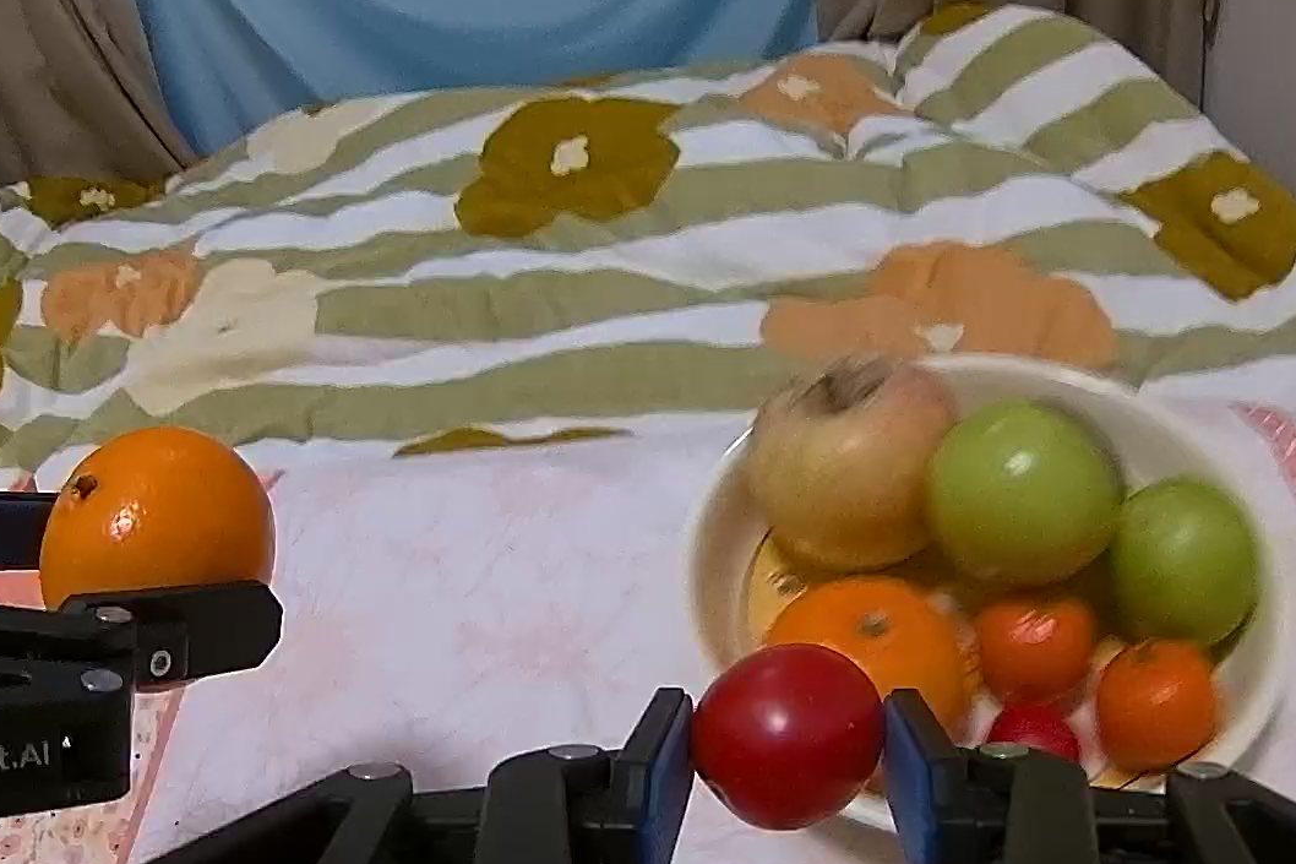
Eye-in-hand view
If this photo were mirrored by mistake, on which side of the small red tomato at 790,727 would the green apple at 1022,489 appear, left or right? left
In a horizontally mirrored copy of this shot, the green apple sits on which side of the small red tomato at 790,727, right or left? left
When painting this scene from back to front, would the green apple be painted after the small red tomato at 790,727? no
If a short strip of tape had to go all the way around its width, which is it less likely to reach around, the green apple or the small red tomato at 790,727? the green apple
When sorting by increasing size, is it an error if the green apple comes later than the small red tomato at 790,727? no
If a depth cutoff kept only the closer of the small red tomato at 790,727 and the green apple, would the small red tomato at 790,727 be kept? yes
